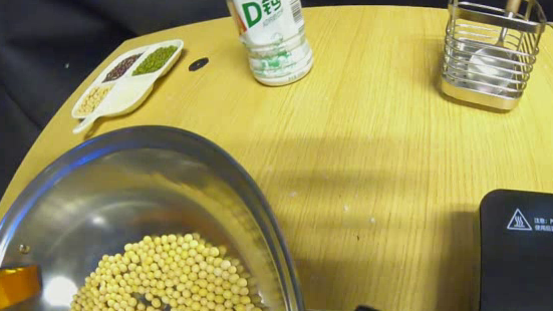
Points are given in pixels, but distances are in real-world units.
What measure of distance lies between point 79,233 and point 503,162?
1.101 ft

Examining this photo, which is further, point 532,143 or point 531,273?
point 532,143

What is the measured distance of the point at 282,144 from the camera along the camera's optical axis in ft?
0.901

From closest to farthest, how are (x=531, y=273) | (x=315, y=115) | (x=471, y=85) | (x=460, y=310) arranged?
(x=531, y=273) → (x=460, y=310) → (x=471, y=85) → (x=315, y=115)

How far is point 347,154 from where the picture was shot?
24.8 centimetres

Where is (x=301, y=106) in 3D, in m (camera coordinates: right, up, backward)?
(0.022, 0.052, -0.302)

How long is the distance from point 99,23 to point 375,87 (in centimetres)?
61.8

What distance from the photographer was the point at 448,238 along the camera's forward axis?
0.178 m

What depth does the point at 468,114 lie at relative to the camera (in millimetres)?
243

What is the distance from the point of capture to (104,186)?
0.208 metres

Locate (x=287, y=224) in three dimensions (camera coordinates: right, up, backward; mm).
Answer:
(7, -54, -221)

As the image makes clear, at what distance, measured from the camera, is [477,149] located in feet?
0.711

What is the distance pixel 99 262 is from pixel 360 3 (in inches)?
22.77

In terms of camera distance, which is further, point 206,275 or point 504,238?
point 206,275

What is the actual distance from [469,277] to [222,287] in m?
0.152

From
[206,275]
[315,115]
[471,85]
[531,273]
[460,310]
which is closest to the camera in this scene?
[531,273]

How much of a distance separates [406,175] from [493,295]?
12.7 cm

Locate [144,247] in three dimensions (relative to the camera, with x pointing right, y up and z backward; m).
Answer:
(-0.101, -0.072, -0.216)

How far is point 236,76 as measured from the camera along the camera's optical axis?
37.1cm

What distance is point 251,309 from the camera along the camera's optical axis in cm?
16.5

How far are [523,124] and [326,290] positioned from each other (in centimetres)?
22.7

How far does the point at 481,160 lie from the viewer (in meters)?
0.210

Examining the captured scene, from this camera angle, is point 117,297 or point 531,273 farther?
point 117,297
